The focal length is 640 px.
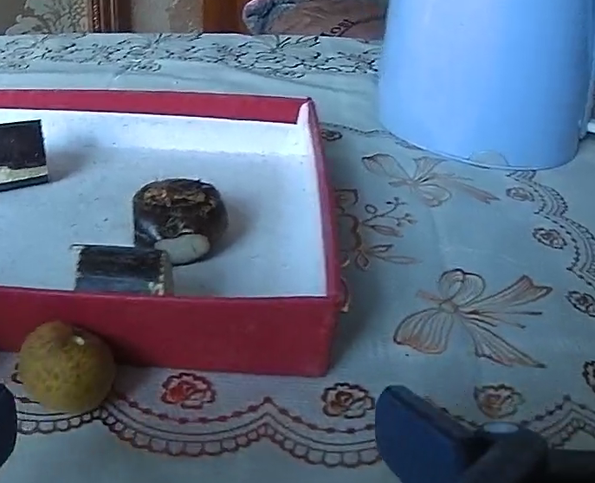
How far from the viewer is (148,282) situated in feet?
0.671

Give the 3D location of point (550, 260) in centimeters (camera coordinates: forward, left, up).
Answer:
(29.5, -12.2, -0.9)

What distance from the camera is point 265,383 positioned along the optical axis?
0.216 m

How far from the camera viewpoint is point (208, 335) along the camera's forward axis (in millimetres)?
205

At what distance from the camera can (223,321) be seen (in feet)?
0.662

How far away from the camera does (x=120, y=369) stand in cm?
21.3

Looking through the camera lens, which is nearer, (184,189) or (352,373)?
(352,373)

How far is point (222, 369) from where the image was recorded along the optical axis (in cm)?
21.5

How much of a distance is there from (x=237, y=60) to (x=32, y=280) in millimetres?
369

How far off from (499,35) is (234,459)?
0.300 m

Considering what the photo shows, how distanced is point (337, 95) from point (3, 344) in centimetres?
34.4

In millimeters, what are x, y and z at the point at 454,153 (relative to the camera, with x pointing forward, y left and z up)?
(402, -101, 55)

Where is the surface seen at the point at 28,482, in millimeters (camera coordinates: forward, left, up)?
(167, 76, -71)

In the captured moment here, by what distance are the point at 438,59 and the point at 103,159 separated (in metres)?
0.214

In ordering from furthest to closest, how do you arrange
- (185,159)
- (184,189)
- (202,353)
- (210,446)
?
(185,159)
(184,189)
(202,353)
(210,446)

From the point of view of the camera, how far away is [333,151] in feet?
1.275

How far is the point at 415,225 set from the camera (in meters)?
0.315

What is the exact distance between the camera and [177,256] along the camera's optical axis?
10.28 inches

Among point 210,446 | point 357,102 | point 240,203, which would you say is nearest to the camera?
point 210,446

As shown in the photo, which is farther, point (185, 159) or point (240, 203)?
point (185, 159)

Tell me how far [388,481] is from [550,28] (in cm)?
30.2

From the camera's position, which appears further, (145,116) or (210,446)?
(145,116)

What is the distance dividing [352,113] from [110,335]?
11.65 inches
